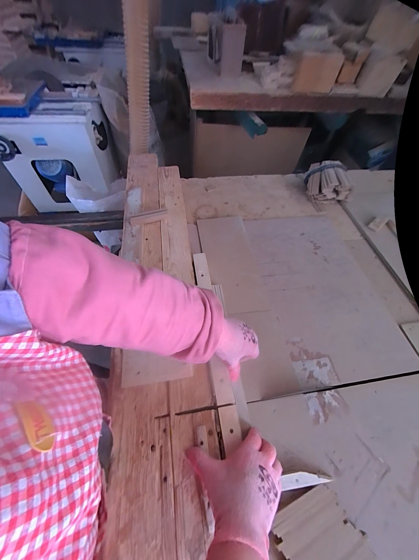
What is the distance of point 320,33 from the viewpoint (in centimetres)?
117.7

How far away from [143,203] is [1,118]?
1.05 m

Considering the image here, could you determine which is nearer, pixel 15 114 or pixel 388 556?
pixel 388 556

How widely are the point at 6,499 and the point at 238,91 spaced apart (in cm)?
153.8

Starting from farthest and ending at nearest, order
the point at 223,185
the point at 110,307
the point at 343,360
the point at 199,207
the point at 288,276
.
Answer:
the point at 223,185, the point at 199,207, the point at 288,276, the point at 343,360, the point at 110,307

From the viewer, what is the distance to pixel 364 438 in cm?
39.9

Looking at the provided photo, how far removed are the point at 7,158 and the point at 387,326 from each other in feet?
5.77

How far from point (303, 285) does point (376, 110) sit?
155.1 centimetres

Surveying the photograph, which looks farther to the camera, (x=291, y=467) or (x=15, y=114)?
(x=15, y=114)

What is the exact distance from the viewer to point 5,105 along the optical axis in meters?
1.01

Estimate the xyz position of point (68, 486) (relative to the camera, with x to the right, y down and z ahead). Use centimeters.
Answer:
(-9.7, 14.1, 15.3)

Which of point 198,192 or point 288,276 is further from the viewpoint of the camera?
point 198,192

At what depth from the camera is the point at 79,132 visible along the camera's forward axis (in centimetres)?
119.4

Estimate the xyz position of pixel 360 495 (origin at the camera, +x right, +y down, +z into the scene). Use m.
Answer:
(0.240, 0.342, 0.354)

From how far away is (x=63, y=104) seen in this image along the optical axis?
1168mm

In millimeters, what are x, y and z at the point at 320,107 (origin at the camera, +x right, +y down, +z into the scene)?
(649, -1013, 1307)

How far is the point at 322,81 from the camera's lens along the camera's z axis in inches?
46.63

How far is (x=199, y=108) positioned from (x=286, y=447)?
5.156 ft

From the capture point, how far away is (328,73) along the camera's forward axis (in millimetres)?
1153

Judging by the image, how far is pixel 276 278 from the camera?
58.6cm

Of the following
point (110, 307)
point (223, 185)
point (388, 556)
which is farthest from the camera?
point (223, 185)

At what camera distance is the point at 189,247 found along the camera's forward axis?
586 mm

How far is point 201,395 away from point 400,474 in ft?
1.17
